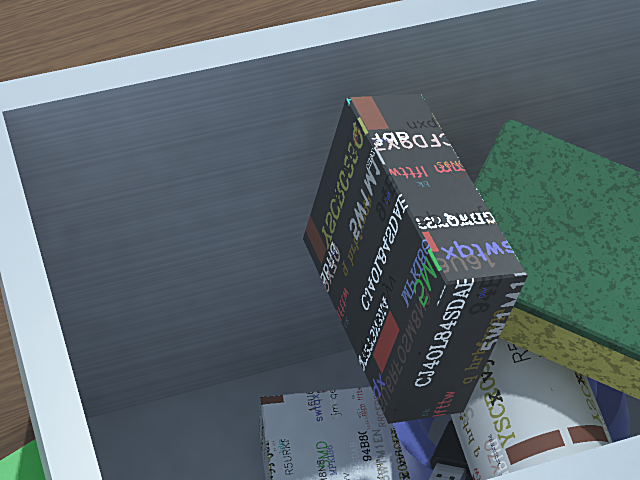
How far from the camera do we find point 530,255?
497 millimetres

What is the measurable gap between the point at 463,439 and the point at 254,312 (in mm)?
136

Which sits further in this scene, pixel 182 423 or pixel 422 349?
pixel 182 423

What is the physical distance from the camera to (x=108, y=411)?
0.65 meters

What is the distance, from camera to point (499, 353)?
0.52m

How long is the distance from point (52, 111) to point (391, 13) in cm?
12.6

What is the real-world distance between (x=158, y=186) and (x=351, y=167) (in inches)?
3.36

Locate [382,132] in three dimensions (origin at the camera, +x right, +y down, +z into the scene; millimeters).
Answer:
(21, -36, 472)

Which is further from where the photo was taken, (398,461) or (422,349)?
(398,461)

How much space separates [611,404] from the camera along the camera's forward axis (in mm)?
567

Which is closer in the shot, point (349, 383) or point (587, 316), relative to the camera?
point (587, 316)

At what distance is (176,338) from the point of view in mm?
619

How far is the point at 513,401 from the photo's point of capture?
507 mm

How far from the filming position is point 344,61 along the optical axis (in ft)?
1.67

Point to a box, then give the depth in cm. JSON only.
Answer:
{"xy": [410, 257], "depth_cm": 44.8}

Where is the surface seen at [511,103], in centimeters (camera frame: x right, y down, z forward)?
(7.6, -5.4, 56.2)

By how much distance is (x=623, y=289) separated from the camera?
1.617ft

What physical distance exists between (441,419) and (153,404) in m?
0.13
